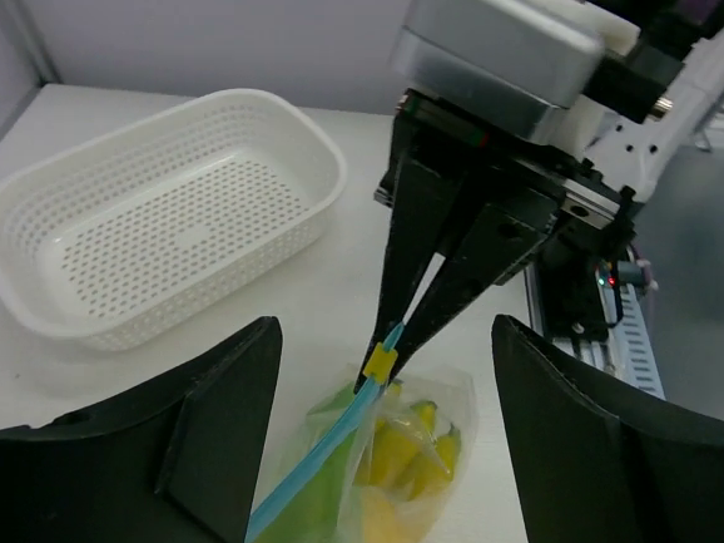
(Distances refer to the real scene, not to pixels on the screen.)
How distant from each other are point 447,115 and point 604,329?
44.9 cm

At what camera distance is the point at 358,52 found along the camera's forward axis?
0.70m

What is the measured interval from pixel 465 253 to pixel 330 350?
0.36m

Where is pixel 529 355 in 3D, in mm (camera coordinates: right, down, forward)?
(38, 19, 111)

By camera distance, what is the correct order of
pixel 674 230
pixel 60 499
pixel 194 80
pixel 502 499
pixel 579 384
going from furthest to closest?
pixel 194 80
pixel 674 230
pixel 502 499
pixel 579 384
pixel 60 499

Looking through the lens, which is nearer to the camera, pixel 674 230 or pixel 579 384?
pixel 579 384

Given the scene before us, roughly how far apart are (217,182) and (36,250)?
21.5cm

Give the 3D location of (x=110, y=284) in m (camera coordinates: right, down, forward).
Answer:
(-0.276, 0.014, 0.546)

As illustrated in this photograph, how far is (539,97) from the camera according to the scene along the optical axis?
10.2 centimetres

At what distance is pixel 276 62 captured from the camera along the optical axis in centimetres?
72.9

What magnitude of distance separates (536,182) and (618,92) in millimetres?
52

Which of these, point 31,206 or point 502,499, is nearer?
point 502,499

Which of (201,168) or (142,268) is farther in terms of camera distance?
(201,168)

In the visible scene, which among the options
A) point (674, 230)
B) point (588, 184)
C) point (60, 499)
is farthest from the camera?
point (674, 230)

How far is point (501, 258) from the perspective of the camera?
0.548 ft

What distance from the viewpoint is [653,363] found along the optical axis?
515 mm

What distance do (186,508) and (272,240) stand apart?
1.362 ft

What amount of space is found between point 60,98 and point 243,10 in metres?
0.31

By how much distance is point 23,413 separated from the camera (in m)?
0.47

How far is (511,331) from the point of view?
13.0 centimetres

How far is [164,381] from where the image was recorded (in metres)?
0.10

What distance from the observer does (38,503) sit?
5.4 cm

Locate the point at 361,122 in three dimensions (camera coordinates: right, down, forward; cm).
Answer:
(-0.1, -22.2, 72.8)
